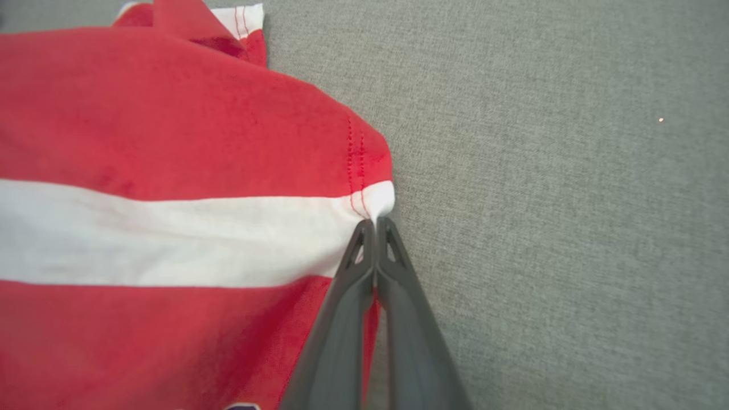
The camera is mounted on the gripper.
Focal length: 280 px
I'm checking: point (650, 378) further than 18 centimeters from the camera? (yes/no) Answer: no
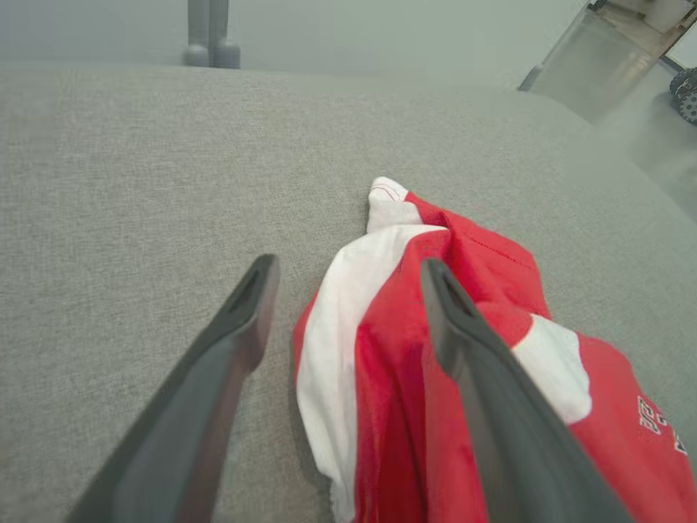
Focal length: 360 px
I'm checking: point (279, 415) further than 40 centimeters from the camera? (yes/no) Answer: no
